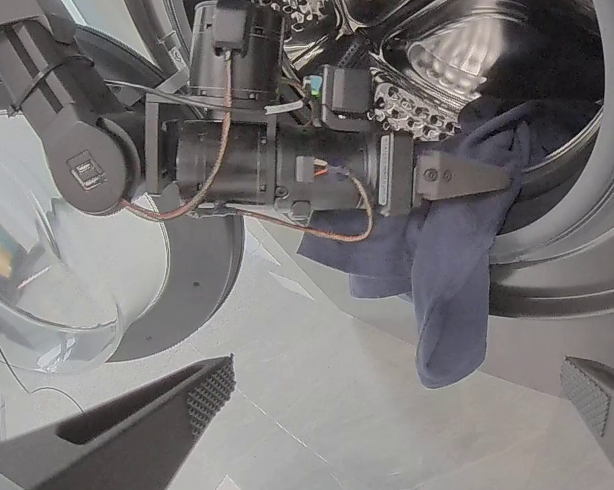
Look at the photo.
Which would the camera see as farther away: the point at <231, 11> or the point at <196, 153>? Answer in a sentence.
Between the point at <231, 11> and the point at <196, 153>, the more distant from the lens is the point at <196, 153>.
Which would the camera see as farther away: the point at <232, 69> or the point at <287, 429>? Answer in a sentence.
Between the point at <232, 69> and the point at <287, 429>, the more distant from the lens is the point at <287, 429>.
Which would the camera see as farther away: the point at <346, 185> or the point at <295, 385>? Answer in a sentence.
Between the point at <346, 185> and the point at <295, 385>, the more distant from the lens is the point at <295, 385>.
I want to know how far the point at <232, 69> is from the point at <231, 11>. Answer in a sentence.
The estimated distance from the point at <231, 11> to the point at <232, 69> is 3.0 cm.
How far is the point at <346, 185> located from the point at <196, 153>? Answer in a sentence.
The straight-line distance between the point at <346, 185> and the point at <196, 153> is 8.7 cm.
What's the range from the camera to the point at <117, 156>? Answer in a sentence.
Relative to the camera, the point at <117, 156> sits at a depth of 18.2 cm.
